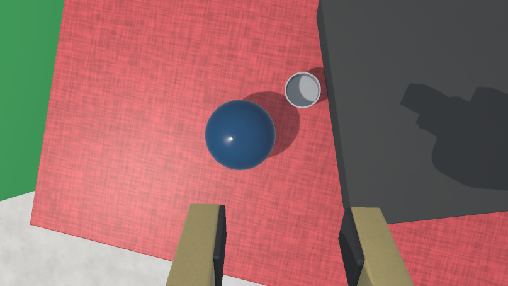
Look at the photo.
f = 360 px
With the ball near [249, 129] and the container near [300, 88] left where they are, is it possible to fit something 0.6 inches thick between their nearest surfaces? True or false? true
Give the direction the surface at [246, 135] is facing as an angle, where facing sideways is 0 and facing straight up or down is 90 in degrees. 70
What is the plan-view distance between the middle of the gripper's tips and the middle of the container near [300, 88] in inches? 2.2
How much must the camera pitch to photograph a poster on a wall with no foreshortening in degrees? 81
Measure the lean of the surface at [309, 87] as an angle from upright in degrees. 90
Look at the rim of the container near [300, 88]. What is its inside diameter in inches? 1.2
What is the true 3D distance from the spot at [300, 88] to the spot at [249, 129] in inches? 3.2
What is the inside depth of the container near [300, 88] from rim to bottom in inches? 0.9
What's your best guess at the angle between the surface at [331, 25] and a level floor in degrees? 0
